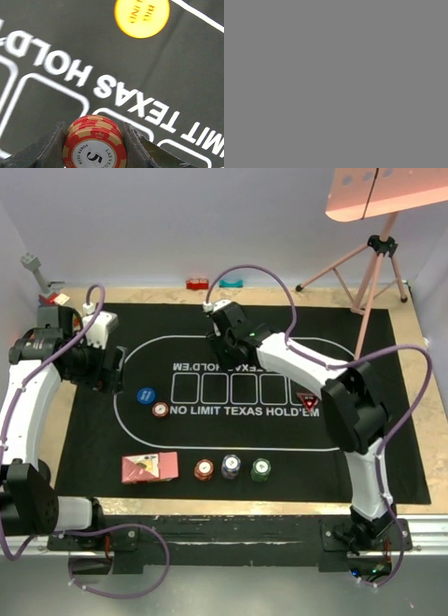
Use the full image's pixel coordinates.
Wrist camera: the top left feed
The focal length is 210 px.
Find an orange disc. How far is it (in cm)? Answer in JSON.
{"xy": [142, 10], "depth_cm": 19.5}
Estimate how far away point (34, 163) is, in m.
0.074
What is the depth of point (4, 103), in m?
0.208
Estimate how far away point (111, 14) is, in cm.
19.7
